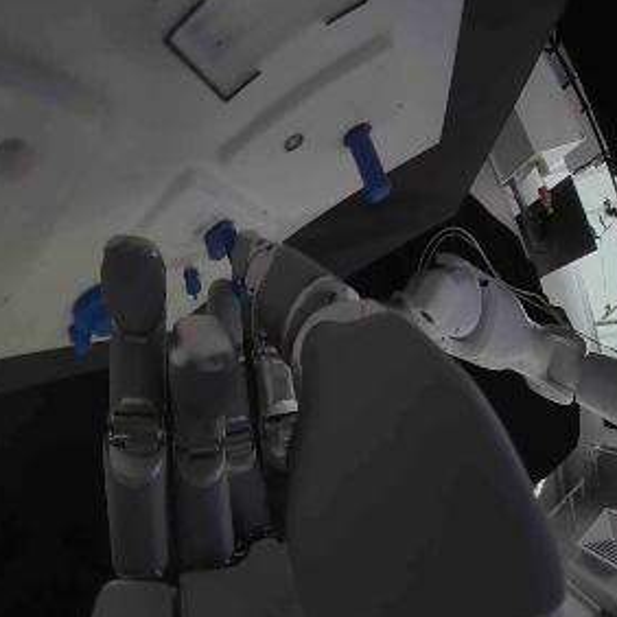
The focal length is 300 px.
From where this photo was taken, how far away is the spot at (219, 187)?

The z-distance from the camera to the spot at (219, 187) is 7.4 inches.

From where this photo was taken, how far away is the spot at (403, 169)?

The z-distance from the camera to the spot at (403, 169) is 12.2 inches.

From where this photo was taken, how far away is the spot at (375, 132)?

The z-distance from the camera to the spot at (375, 132) is 8.4 inches.

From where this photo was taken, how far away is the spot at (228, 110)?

The z-distance from the camera to the spot at (228, 110) is 5.4 inches.

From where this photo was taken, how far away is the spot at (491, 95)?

The z-distance from the camera to the spot at (491, 95) is 8.9 inches.

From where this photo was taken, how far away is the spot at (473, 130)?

The z-distance from the camera to the spot at (473, 130) is 11.2 inches.

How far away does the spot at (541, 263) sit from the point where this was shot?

The distance between the lens and the spot at (541, 263) is 55.4 inches.

